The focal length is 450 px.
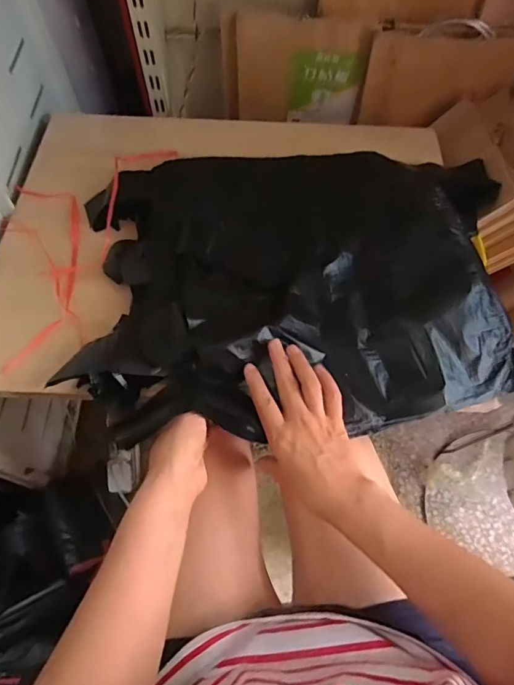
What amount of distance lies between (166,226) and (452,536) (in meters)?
0.779

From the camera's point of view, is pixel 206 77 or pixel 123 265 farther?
pixel 206 77

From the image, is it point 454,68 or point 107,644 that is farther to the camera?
point 454,68

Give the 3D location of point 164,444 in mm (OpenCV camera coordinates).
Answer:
(-80, 89, 397)

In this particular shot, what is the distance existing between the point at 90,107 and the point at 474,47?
74.1cm

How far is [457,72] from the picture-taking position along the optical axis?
0.768 meters

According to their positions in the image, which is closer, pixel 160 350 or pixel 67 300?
pixel 160 350

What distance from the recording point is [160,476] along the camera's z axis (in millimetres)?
382

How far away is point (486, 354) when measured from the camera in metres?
0.534

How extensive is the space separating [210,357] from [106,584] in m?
0.240

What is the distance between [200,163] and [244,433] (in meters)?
0.422

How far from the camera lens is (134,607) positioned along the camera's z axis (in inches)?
12.82

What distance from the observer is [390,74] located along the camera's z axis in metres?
0.786

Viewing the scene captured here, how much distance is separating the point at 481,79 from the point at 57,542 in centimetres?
106.6

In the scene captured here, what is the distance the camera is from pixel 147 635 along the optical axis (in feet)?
1.069

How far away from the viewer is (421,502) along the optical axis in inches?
36.13

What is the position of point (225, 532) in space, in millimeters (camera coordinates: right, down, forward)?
(-32, 196, 474)

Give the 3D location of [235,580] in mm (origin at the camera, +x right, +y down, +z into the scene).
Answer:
(-21, 239, 464)

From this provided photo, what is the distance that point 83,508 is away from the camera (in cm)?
79.7

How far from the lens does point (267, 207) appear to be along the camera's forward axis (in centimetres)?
62.0

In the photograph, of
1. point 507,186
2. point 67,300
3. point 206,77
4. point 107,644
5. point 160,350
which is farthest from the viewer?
point 206,77

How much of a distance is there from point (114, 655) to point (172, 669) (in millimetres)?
99

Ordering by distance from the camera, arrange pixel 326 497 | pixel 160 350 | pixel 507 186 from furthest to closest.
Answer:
1. pixel 507 186
2. pixel 160 350
3. pixel 326 497
